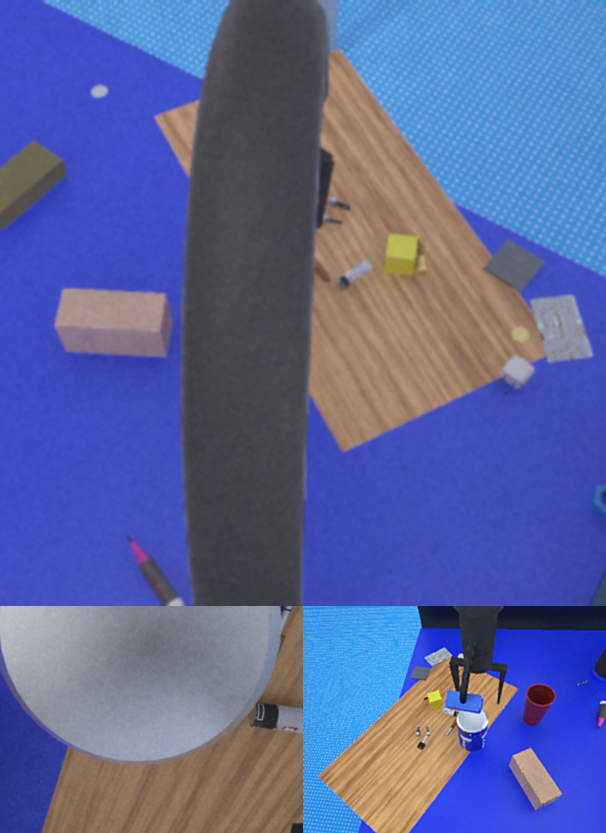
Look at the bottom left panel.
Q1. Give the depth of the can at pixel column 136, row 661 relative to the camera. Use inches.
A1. ~3.6in

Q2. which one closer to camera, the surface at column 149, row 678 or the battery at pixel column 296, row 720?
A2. the surface at column 149, row 678

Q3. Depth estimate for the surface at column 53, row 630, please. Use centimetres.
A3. ~8.9cm

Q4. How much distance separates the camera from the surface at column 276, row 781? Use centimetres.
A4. ~24.0cm

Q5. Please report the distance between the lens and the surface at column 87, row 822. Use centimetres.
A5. ~26.2cm

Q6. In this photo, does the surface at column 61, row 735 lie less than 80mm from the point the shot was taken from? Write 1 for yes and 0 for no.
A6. 0

